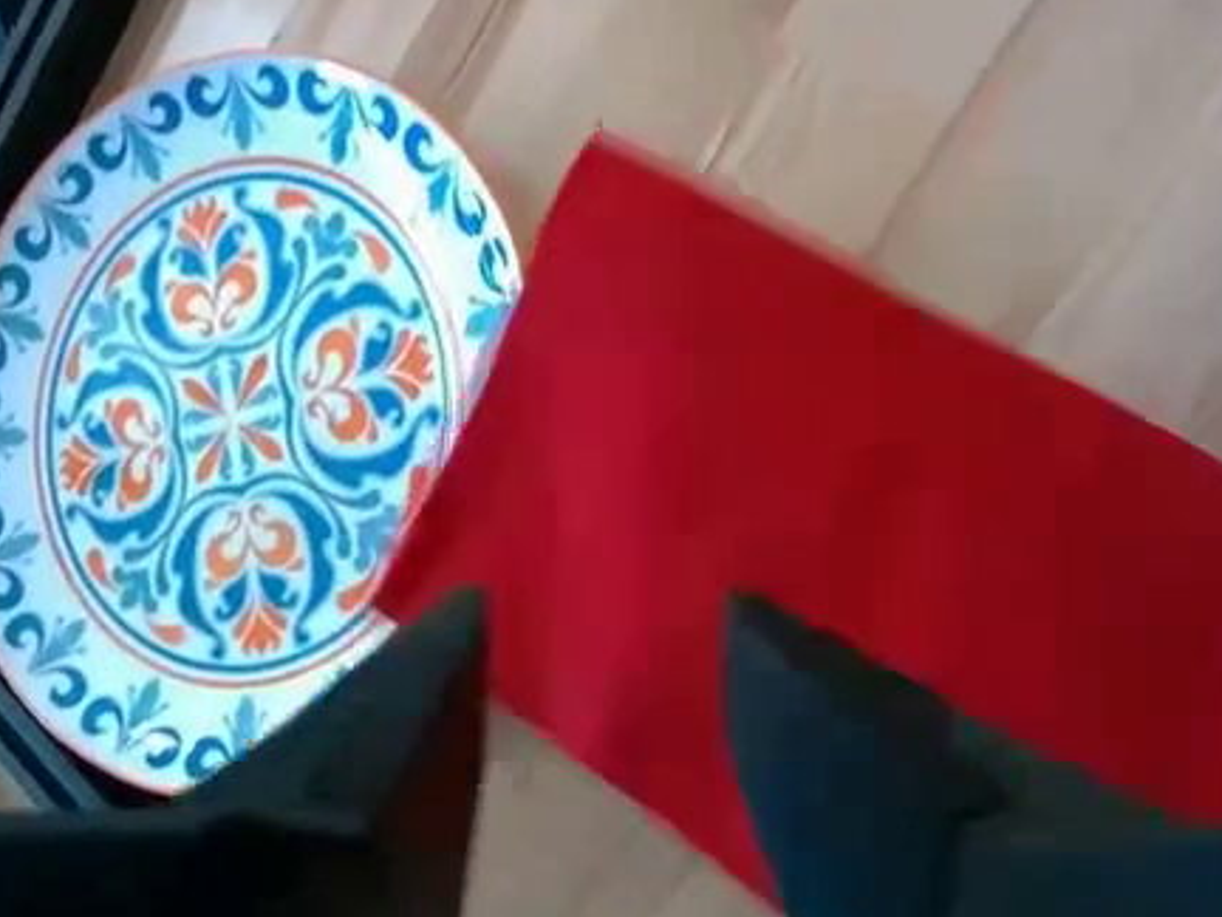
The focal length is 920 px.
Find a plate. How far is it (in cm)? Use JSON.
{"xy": [244, 295], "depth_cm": 27.1}
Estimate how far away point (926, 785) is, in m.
0.062
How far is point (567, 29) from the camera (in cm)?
23.9
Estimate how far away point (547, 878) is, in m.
0.225
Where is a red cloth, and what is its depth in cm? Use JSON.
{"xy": [748, 428], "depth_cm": 19.4}
